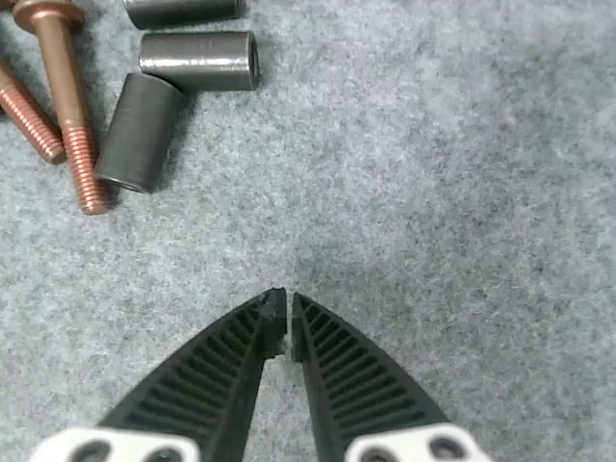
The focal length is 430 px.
depth reading for the surface at (x=588, y=20):
15 centimeters
the surface at (x=102, y=91) distance from viewpoint:
15 centimeters
the surface at (x=176, y=210) camera depth:
14 centimeters
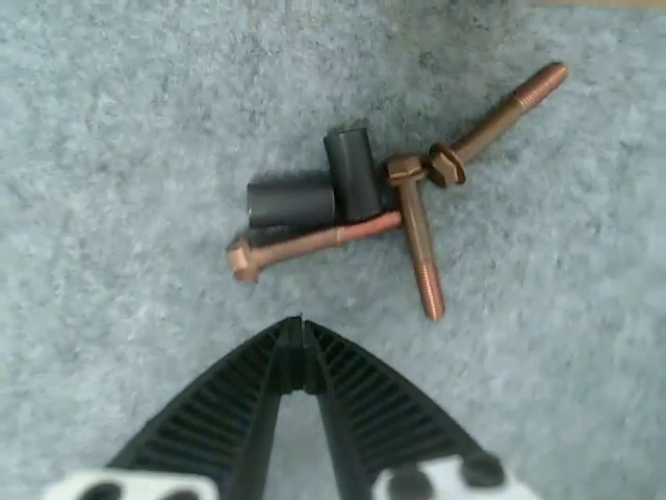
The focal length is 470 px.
depth reading for the surface at (x=612, y=451):
25 centimeters
the surface at (x=188, y=123) distance from viewpoint:
19 centimeters
the surface at (x=569, y=418) camera depth:
25 centimeters
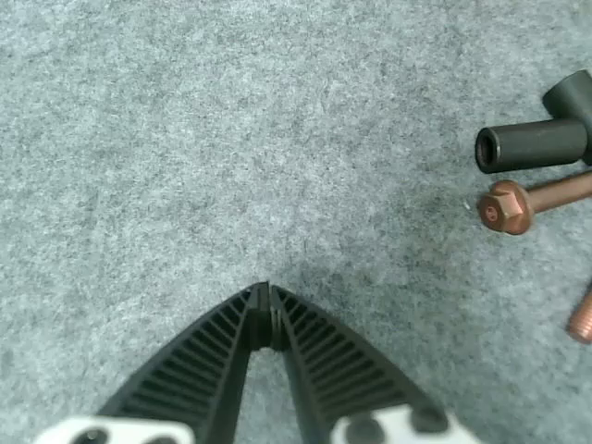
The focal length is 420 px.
depth reading for the surface at (x=223, y=388):
8 centimeters
the surface at (x=485, y=215) distance from viewpoint:
16 centimeters
the surface at (x=312, y=126) camera depth:
18 centimeters
